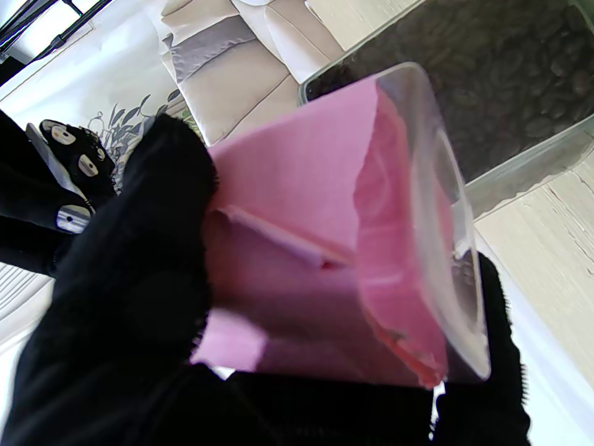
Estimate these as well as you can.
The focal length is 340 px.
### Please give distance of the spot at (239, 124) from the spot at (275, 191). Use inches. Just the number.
23.5

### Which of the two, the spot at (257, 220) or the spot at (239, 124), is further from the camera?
spot at (239, 124)

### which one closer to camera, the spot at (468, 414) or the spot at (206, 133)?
spot at (468, 414)

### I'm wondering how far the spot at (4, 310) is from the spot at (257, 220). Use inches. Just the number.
35.9

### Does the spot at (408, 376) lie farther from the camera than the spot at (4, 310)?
no

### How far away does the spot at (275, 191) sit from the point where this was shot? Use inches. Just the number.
3.0

